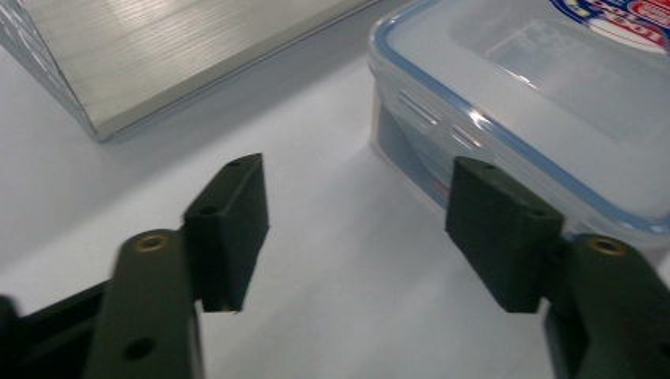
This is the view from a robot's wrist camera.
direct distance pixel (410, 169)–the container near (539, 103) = 0.067 metres
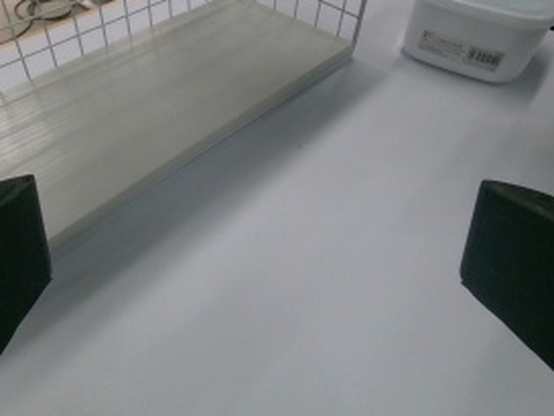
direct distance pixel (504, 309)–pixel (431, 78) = 0.360 metres
